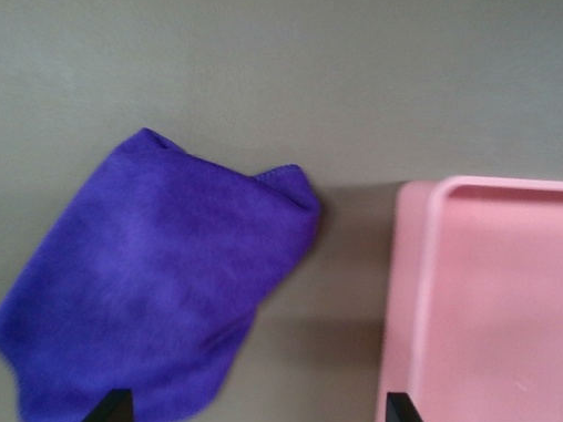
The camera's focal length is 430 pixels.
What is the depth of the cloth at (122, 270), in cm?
30.5
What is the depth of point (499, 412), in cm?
33.3
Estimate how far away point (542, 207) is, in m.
0.301
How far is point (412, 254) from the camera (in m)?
0.255
